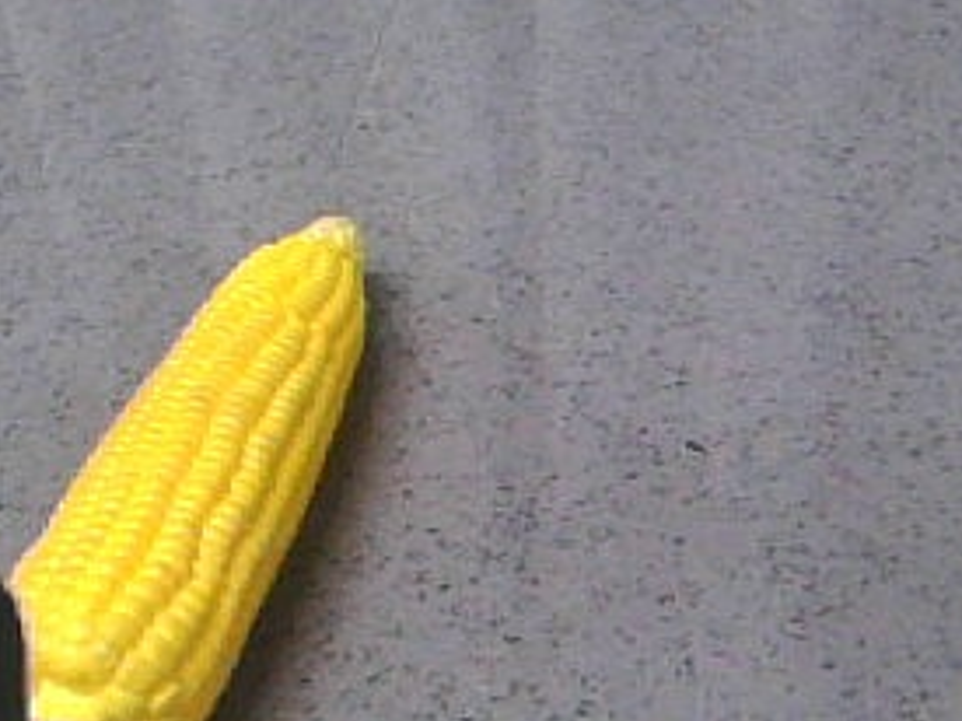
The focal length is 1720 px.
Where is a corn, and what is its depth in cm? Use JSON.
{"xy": [141, 586], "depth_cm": 34.5}
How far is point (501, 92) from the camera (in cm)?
59.8
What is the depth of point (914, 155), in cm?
55.5
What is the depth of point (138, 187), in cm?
55.6
